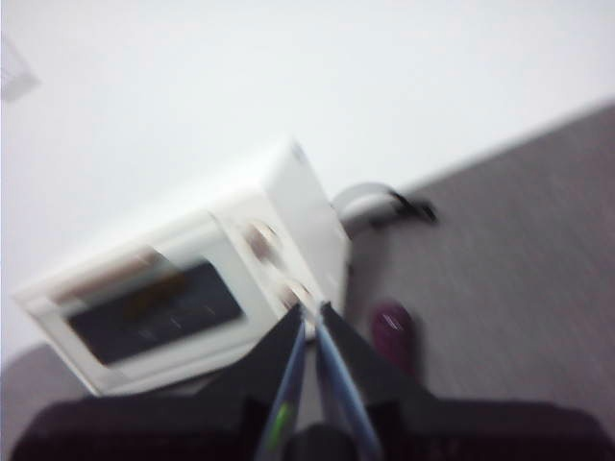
How far from the camera would you say the oven at x=193, y=289 is?
Answer: About 487mm
what's the side-to-side gap from the fingers to the eggplant at x=393, y=331
Answer: Right by 76mm
left or right for the oven at x=193, y=289
Answer: Left
In the wrist cam view, is the eggplant at x=393, y=331 up or down from where the gripper points, and by how much?
Answer: Down by 170mm
Robot, how far forward along the gripper's pointing direction is the eggplant at x=393, y=331 from your fingertips?
Answer: About 236mm
